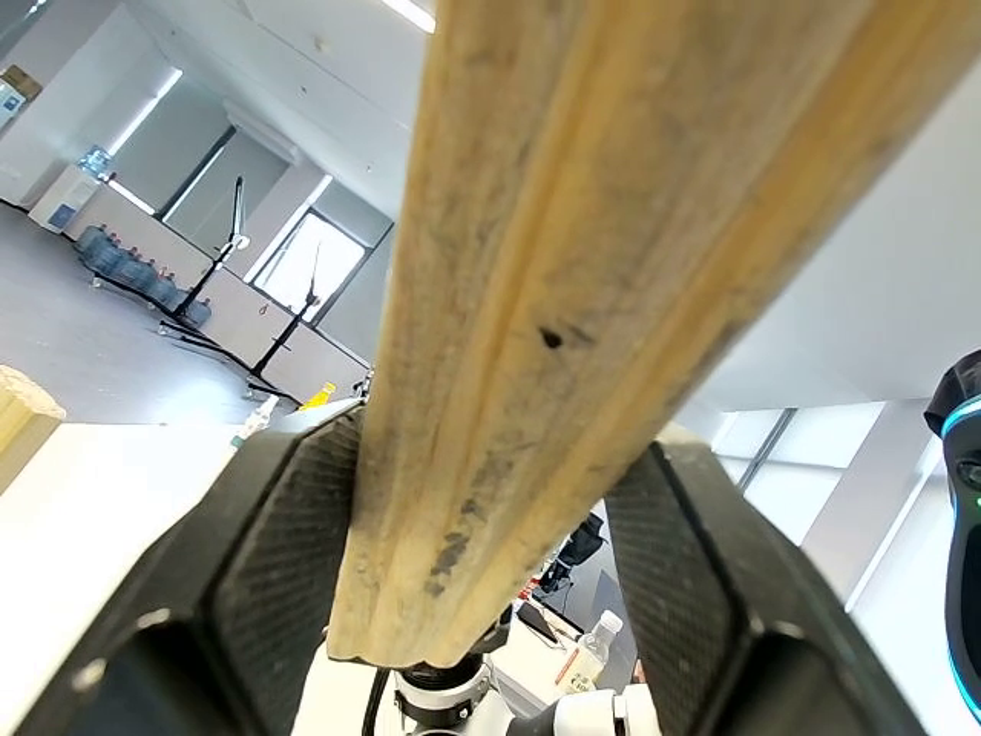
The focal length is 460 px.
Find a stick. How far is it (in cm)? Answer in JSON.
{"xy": [632, 167], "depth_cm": 4.1}
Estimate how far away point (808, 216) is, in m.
0.042
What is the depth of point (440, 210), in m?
0.049
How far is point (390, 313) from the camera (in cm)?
6.0
